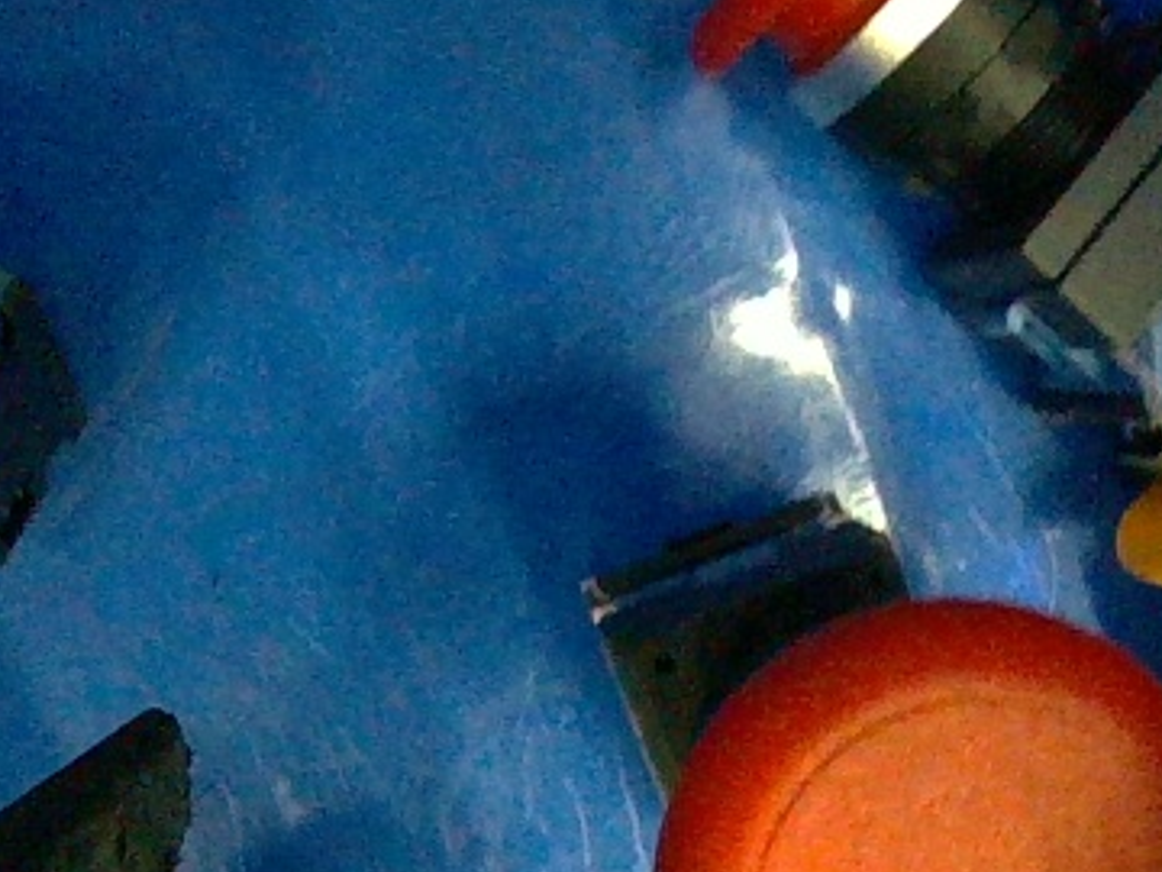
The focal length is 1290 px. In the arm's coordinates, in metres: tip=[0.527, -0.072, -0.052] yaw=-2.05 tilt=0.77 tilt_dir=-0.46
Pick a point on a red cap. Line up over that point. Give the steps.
Red cap: pixel (947, 863)
Going straight down, the gripper lands at: (701, 768)
Gap right in the picture ≈ 0.014 m
Gap up in the picture ≈ -0.006 m
Picture right, in the arm's axes = (cos(yaw), sin(yaw)) = (cos(-2.05), sin(-2.05)) = (-0.461, -0.887)
Picture up, in the arm's axes = (-sin(yaw), cos(yaw)) = (0.887, -0.461)
Move = gap right × picture right + gap up × picture up = 0.014 × (-0.461, -0.887) + (-0.006) × (0.887, -0.461) = (-0.012, -0.010) m
Target = tip + move = (0.527, -0.072) + (-0.012, -0.010) = (0.515, -0.082) m
Distance to move = √((-0.012)² + (-0.010)²) = 0.016 m
Lined up already (within 0.02 m)? 0.016 < 0.02, so yes
